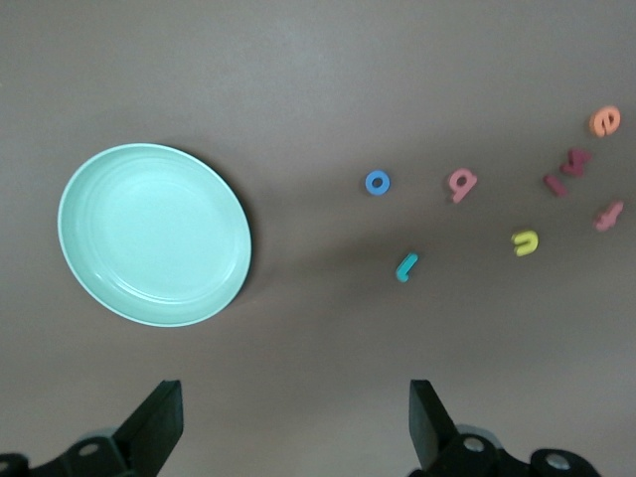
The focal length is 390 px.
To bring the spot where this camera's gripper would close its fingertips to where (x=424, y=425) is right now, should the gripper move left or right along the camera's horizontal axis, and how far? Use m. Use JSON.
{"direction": "right", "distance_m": 0.045}

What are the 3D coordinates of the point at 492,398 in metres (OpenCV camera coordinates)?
(0.218, 0.199, 0.487)

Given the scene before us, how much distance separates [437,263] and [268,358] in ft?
0.751

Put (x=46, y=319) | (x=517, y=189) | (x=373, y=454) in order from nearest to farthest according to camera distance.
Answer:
1. (x=517, y=189)
2. (x=46, y=319)
3. (x=373, y=454)

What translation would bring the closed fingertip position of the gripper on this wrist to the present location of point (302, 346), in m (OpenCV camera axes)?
(-0.012, 0.062, 0.297)

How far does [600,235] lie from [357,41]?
33.6 cm

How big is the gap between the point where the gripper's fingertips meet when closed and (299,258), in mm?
268

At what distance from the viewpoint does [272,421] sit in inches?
19.47

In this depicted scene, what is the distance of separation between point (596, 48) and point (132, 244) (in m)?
0.507

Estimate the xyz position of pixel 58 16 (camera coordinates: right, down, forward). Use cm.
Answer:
(-24.4, -21.0, 35.5)

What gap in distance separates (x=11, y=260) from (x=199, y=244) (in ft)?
0.709

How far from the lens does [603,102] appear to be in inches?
14.97

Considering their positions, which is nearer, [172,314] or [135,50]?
[135,50]

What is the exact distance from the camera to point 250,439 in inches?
19.81

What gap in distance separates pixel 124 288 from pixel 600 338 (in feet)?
1.842

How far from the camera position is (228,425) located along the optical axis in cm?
49.6

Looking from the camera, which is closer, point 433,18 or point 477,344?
point 433,18

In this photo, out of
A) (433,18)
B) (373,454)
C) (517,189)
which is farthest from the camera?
(373,454)

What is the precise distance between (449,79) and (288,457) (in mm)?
498

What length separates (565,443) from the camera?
0.509 meters

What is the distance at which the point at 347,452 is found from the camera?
0.511m

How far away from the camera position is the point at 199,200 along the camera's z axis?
1.316ft

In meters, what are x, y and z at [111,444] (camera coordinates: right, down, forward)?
(-0.058, 0.056, 0.106)

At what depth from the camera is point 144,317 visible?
426 millimetres

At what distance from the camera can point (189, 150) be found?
1.286 feet

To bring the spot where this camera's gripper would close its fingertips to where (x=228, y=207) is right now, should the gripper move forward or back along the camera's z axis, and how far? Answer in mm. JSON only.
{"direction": "forward", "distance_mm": 232}

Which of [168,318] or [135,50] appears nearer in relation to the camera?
[135,50]
